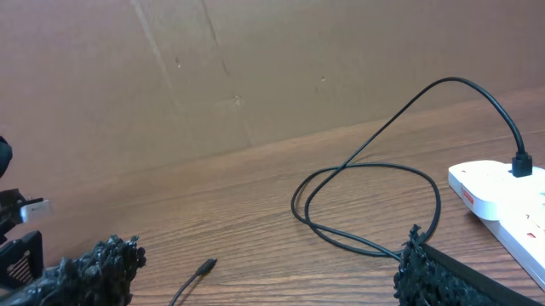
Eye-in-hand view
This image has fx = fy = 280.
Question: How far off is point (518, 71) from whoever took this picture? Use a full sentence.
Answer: Point (518, 71) is at a depth of 529 millimetres.

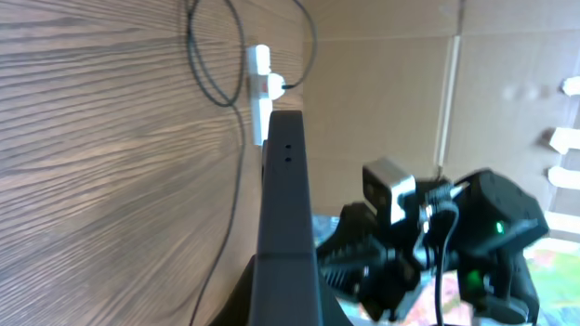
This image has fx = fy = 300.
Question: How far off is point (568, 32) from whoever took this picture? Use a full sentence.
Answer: Point (568, 32) is at a depth of 761 millimetres.

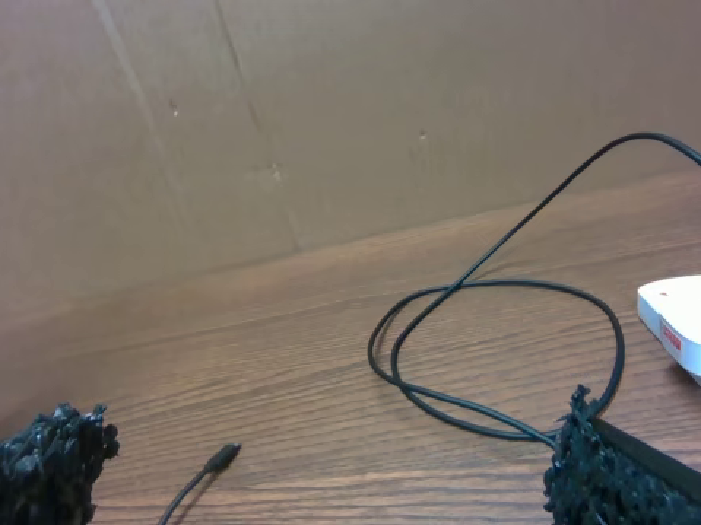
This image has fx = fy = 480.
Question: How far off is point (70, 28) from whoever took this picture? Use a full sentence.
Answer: Point (70, 28) is at a depth of 554 millimetres.

